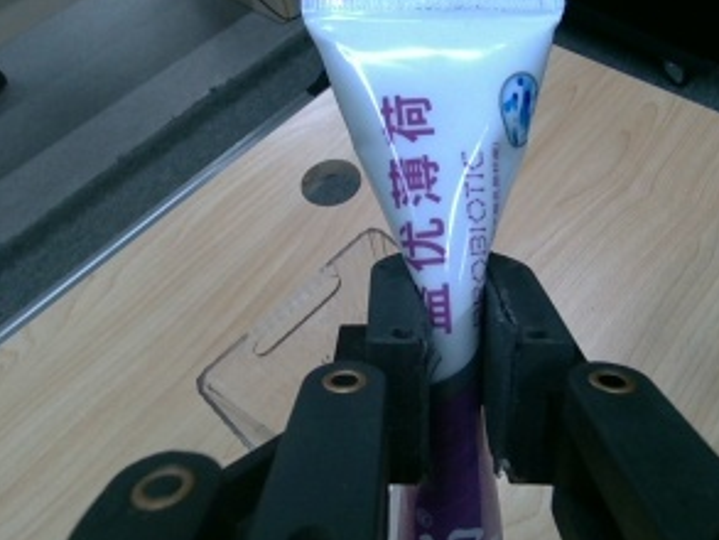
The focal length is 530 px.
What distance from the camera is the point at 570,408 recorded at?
69 millimetres

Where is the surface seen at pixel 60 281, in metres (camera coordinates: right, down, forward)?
(-0.666, 0.025, 1.229)

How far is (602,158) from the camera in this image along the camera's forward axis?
0.404 meters

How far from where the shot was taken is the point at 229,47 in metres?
1.580

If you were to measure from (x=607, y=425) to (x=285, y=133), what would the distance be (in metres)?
0.441

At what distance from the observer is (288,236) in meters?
0.410

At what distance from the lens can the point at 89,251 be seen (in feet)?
4.144

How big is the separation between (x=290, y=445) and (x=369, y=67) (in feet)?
0.175

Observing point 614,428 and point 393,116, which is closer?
point 614,428

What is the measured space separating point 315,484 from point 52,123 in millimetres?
1728

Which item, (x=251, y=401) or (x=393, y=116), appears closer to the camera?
(x=393, y=116)

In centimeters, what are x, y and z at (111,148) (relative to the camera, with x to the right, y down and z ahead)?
(-64.2, -31.6, 142.2)

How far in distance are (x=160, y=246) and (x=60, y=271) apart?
97.5 centimetres

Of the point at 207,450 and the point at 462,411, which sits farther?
the point at 207,450

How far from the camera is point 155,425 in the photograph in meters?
0.347

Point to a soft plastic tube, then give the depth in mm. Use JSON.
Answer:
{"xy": [430, 158], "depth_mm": 82}

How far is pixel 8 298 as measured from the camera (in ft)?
4.020

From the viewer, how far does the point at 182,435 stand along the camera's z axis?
34.1 centimetres
